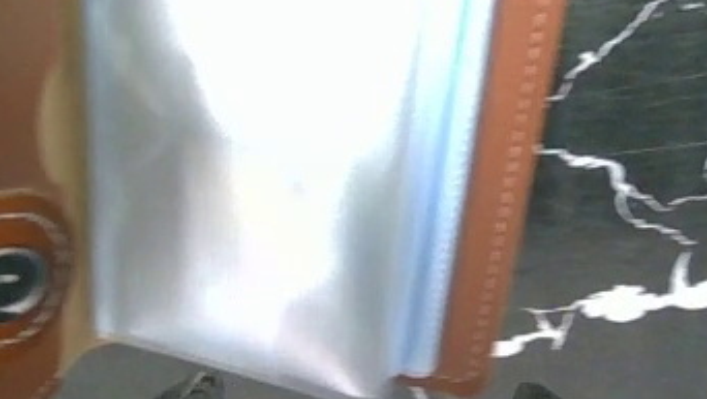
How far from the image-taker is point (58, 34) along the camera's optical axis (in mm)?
157

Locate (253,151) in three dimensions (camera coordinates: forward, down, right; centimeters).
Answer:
(16.8, -0.8, -1.8)

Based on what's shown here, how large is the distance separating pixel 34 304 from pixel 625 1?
4.38 inches

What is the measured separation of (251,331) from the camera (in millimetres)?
178

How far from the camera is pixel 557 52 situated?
15.9 cm

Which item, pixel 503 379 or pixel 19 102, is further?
pixel 503 379

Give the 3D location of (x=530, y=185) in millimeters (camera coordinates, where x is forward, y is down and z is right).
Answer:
(174, -3, 34)

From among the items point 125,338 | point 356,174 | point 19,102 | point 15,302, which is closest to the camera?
point 15,302

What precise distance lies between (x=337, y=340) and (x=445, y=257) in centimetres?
2.7

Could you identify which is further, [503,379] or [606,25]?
[503,379]

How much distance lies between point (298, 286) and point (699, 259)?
81 mm

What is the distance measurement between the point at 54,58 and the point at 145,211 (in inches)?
1.37

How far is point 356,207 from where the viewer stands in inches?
6.59

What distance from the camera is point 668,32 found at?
6.39 inches

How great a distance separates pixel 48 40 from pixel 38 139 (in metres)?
0.017

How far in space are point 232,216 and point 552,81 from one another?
0.065 meters

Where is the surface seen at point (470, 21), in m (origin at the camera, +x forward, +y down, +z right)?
(0.156, -0.030, 0.020)

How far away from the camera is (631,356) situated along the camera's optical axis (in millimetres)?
187

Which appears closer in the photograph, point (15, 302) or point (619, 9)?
point (15, 302)

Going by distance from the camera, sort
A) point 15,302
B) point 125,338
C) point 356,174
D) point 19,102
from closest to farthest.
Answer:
point 15,302 < point 19,102 < point 356,174 < point 125,338

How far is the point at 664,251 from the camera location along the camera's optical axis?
178mm

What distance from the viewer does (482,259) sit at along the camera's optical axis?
6.75 inches

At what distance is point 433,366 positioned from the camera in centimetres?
17.9
